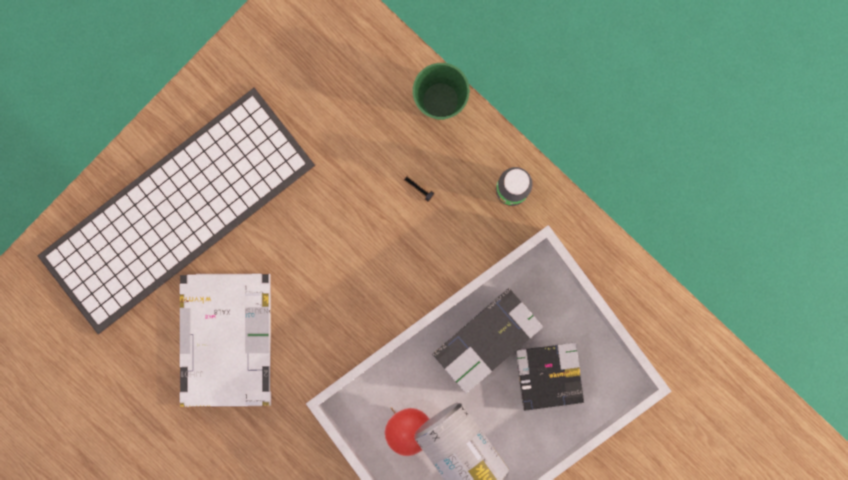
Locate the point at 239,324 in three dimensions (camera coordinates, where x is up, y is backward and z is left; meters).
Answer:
(-0.109, -2.353, 0.239)

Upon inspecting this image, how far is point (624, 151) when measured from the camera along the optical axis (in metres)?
3.031

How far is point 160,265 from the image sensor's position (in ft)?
7.726

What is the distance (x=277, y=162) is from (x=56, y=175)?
790mm

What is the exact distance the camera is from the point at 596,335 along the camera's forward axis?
2363 millimetres

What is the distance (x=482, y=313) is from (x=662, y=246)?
79.9 cm

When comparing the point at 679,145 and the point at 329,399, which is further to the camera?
the point at 679,145

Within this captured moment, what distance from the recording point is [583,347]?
236.2cm

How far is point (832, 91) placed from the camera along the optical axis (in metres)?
3.036

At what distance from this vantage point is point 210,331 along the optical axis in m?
2.352

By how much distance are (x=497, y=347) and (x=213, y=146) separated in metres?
0.454

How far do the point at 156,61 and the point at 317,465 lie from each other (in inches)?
37.59

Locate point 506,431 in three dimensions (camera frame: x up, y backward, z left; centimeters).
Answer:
(-24.9, -235.7, -10.7)

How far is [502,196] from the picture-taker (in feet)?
7.556

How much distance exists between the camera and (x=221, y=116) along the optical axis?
7.770 feet

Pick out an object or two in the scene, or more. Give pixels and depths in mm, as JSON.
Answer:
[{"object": "box", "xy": [549, 376], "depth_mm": 2331}]

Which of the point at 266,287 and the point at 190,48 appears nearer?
the point at 266,287

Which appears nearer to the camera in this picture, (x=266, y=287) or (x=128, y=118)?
(x=266, y=287)
